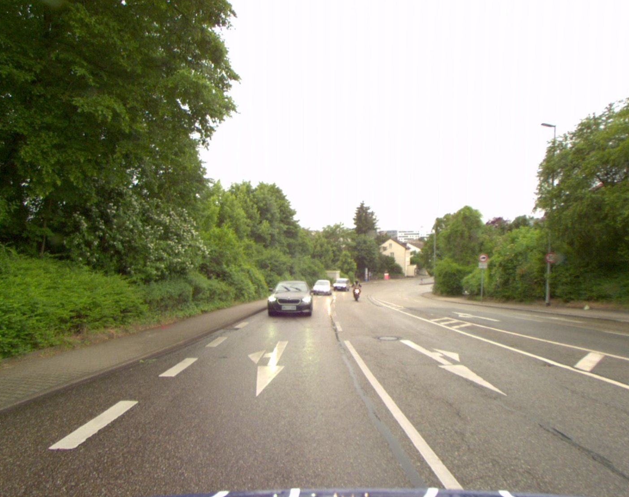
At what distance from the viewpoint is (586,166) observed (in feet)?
64.0

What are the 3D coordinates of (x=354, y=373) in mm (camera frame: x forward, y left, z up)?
(7433, -721, -2333)

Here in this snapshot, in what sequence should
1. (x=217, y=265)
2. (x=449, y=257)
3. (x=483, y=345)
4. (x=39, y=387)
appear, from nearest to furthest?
1. (x=39, y=387)
2. (x=483, y=345)
3. (x=217, y=265)
4. (x=449, y=257)

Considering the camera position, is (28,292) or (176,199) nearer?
(28,292)

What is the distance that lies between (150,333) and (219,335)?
1964mm

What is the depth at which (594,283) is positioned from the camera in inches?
837

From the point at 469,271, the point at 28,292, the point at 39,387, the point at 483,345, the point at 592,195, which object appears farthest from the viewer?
the point at 469,271

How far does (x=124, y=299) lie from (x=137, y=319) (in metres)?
1.24

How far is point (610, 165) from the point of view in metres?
18.8

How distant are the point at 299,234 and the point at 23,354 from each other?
58.2 m

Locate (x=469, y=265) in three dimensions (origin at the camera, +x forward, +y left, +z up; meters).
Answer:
(48.28, -17.76, -2.16)

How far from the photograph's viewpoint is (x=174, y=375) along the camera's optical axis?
7.10m

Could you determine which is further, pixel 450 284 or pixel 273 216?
pixel 273 216

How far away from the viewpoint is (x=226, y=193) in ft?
131

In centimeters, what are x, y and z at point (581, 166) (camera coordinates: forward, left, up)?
(1999, -1232, 369)

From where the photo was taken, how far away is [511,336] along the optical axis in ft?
41.3

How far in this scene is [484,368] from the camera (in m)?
7.98

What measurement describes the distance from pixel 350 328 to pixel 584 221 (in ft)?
40.6

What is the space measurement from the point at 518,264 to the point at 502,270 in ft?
4.74

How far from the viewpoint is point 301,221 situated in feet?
214

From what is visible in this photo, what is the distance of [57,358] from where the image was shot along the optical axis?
789 centimetres

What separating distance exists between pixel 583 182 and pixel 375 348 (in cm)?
1552
